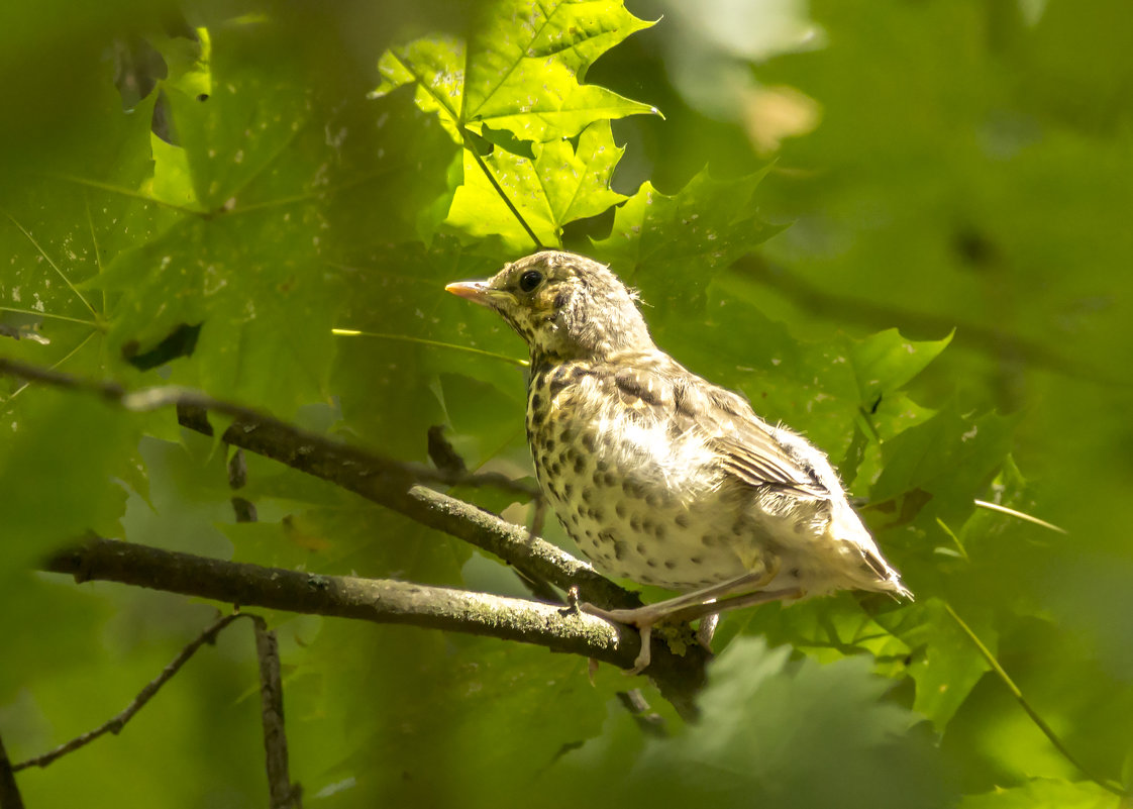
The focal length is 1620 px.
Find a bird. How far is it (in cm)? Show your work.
Position in the image: (670, 458)
Edges: (458, 281), (911, 597)
Apparent size = sqrt((911 - 458)^2 + (597 - 281)^2) = 552 px
Real size: about 16.0 cm
Distance from the camera = focal length * real size / apparent size = 1620 * 16.0 / 552 = 47.0 cm
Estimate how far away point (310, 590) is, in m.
0.38
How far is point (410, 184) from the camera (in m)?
0.38
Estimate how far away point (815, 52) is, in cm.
50.1
